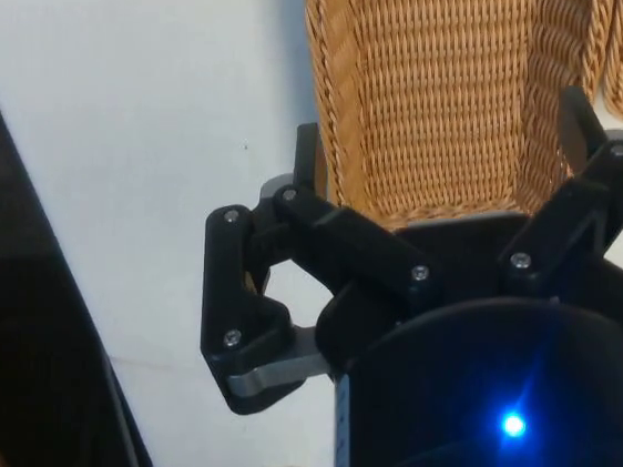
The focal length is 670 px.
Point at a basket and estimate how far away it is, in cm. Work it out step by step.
Pixel: (449, 39)
Edge pixels: (315, 81), (596, 81)
Size in the image = 596 - 315 = 281 px
True size ≈ 19.7 cm
Depth = focal length × true size / size in the image = 670 × 19.7 / 281 = 47.0 cm
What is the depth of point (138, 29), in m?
0.493
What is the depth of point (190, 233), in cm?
62.0
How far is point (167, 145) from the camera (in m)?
0.559
